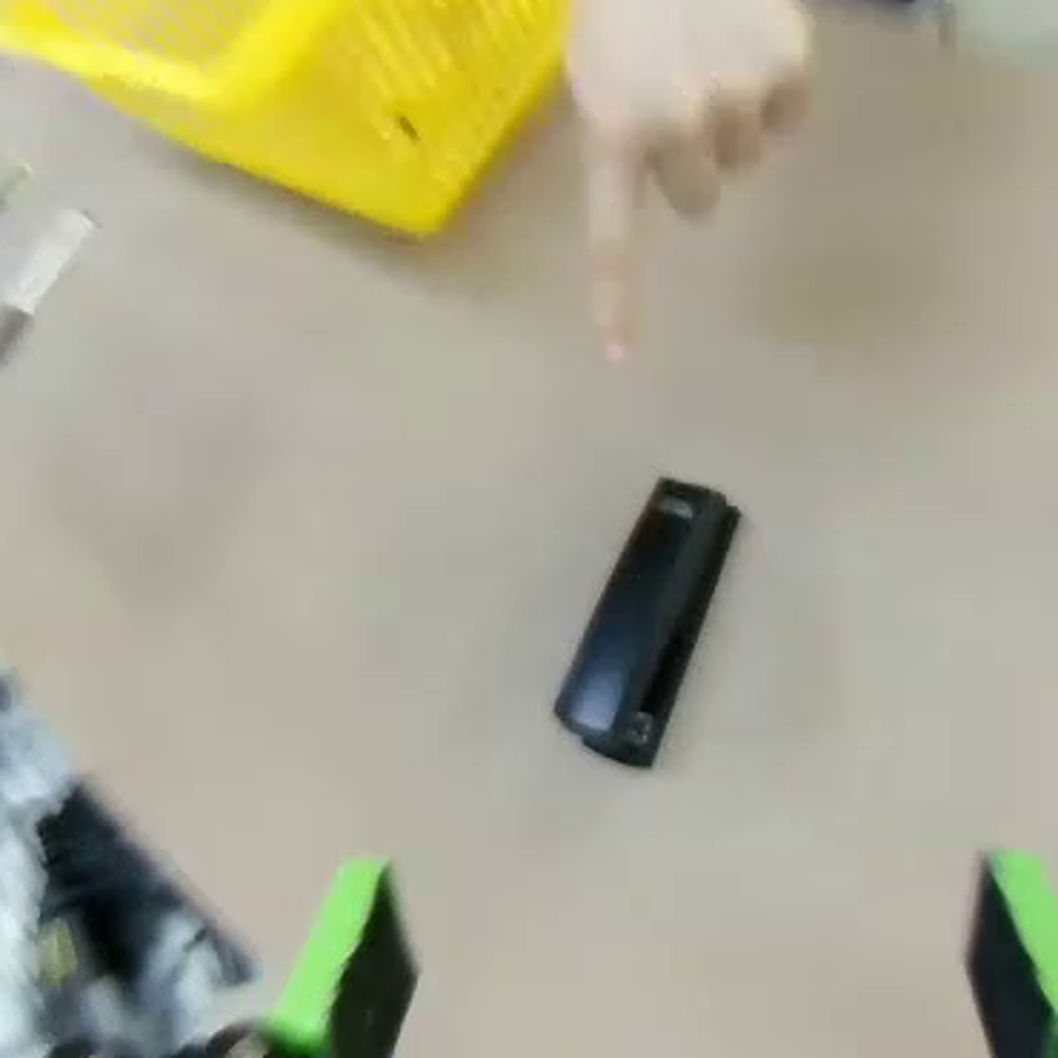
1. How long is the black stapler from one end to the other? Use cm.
11.3 centimetres
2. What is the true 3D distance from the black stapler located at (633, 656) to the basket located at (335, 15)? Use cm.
29.2 centimetres
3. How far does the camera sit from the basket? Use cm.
37.7 centimetres
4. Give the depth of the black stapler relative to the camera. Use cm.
39.6 centimetres
